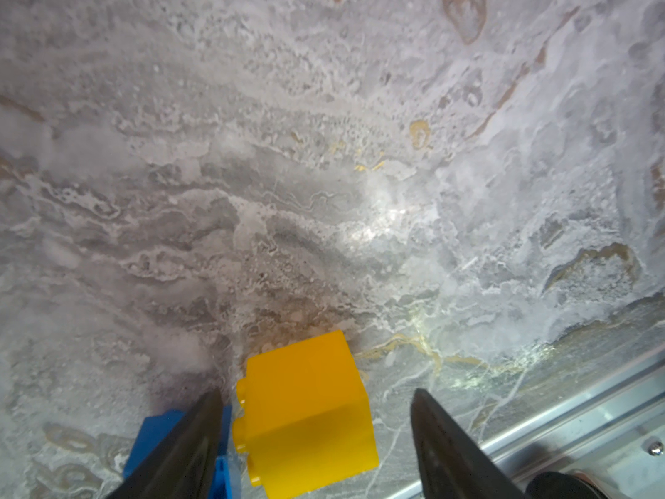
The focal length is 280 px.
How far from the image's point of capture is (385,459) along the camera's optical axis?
0.490 ft

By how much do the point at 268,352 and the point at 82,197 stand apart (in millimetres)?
77

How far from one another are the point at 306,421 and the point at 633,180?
0.156 metres

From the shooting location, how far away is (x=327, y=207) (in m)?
0.096

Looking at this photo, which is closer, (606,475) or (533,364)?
(533,364)

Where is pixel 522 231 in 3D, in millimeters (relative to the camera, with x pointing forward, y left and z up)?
(119, -77, 7)

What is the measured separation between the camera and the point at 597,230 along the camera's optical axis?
0.128 m

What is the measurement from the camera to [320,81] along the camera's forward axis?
82mm

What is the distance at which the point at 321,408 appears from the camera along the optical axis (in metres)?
0.086

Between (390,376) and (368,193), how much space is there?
0.262ft

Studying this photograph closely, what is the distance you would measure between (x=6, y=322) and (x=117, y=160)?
0.062 m

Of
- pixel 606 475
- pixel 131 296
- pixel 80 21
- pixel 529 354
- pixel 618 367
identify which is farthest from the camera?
pixel 606 475

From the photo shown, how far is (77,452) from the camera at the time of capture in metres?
0.106

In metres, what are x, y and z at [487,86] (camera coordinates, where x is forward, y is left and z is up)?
(0.095, -0.051, 0.050)

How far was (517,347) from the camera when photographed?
5.61 inches

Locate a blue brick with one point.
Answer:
(153, 436)

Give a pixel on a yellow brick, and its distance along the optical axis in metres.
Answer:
(305, 411), 0.086 metres

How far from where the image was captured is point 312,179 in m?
0.091

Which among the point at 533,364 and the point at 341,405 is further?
the point at 533,364
